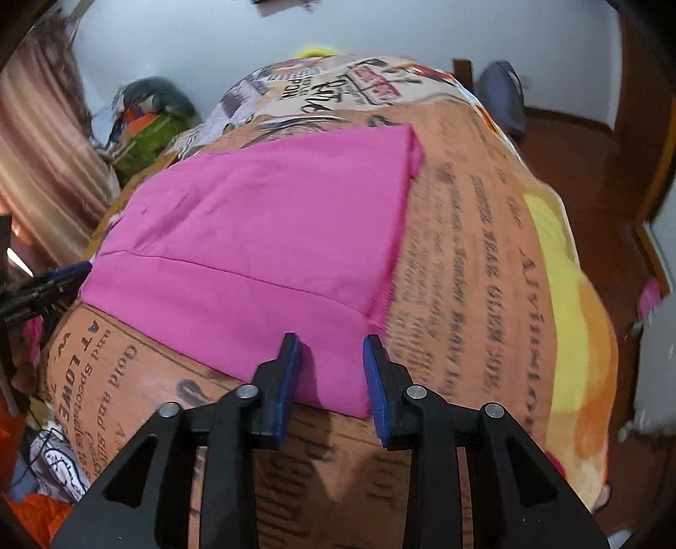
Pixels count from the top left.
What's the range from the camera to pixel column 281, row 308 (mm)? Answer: The camera is 130 mm from pixel column 281, row 308.
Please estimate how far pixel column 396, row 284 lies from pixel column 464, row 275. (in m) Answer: 0.05 m or so.
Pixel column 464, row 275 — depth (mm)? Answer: Pixel column 464, row 275 sits about 149 mm away.
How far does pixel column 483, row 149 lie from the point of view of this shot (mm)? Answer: Pixel column 483, row 149 sits about 224 mm away.
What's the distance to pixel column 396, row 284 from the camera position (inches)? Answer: The depth is 6 in.
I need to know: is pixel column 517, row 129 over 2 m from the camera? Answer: no
